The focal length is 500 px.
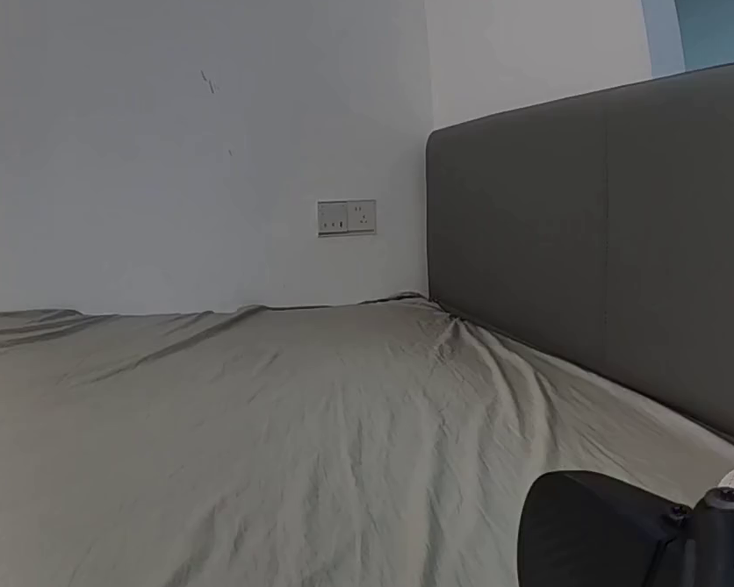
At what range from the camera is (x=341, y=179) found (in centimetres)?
143.2

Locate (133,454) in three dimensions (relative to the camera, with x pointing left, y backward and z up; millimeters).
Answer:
(296, -591, -223)

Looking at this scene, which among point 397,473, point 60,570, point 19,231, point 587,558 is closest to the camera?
point 587,558

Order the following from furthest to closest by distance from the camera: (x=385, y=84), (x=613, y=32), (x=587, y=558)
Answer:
(x=385, y=84) → (x=613, y=32) → (x=587, y=558)

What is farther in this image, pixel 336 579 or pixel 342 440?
pixel 342 440

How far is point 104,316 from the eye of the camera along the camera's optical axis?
1251 mm

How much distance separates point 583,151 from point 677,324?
344mm

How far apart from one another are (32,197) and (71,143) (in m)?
0.195

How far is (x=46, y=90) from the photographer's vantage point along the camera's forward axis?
109.3 centimetres

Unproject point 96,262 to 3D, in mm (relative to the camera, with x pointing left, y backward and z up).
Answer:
(748, -1240, 75)

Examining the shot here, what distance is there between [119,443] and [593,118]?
0.919 m

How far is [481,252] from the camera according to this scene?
121.9cm

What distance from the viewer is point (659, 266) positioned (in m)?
0.709

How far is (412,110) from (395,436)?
42.53 inches

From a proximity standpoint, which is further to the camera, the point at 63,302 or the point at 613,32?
the point at 63,302

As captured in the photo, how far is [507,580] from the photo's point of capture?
16.36 inches

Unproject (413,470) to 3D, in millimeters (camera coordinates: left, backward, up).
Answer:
(-66, -611, -222)

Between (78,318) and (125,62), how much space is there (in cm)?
73.5

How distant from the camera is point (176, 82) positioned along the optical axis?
1219mm

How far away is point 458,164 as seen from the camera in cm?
128.4

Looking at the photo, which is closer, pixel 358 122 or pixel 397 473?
pixel 397 473

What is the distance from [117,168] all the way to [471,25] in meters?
1.053

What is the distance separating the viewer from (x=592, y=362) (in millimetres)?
878
